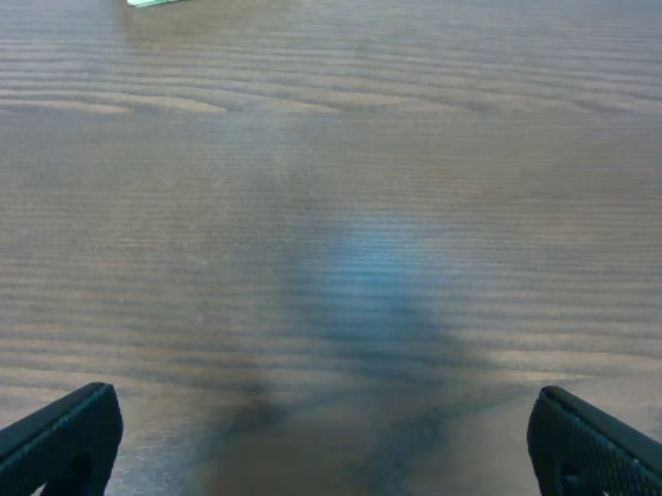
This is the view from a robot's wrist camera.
| est. distance the surface at (x=254, y=28) to the surface at (x=622, y=108) | 10.7 inches |
| measured depth of the surface at (x=6, y=411) | 7.1 inches |
| the surface at (x=608, y=444) z-depth | 2.8 inches |
| distance from camera to the surface at (x=254, y=28) | 13.4 inches |
| distance camera to the surface at (x=386, y=276) | 9.0 inches |
